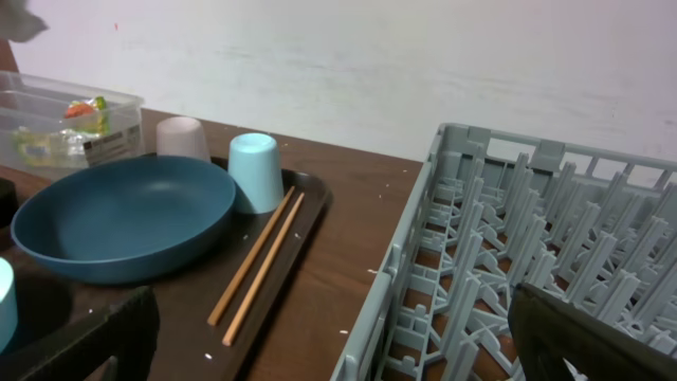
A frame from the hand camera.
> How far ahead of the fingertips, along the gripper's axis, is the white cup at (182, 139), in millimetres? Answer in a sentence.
The white cup at (182, 139) lies ahead of the gripper tips, along the gripper axis, by 356 mm.
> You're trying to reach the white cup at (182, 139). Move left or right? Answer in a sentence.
To center on the white cup at (182, 139), the arm must translate left.
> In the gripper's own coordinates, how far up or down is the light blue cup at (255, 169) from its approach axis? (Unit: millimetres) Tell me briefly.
It's 77 mm down.
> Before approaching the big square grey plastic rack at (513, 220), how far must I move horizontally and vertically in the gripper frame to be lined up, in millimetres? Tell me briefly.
Move 208 mm right and 130 mm down.
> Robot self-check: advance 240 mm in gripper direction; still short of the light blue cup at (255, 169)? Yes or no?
Yes.
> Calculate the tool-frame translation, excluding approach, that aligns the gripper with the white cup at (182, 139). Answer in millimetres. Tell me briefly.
The gripper should go 200 mm left and 54 mm down.
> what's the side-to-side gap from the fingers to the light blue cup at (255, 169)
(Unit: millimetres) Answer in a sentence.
Measured left/right from the fingertips, the light blue cup at (255, 169) sits 97 mm left.
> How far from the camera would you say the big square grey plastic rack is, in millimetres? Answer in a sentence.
The big square grey plastic rack appears at a camera distance of 402 mm.
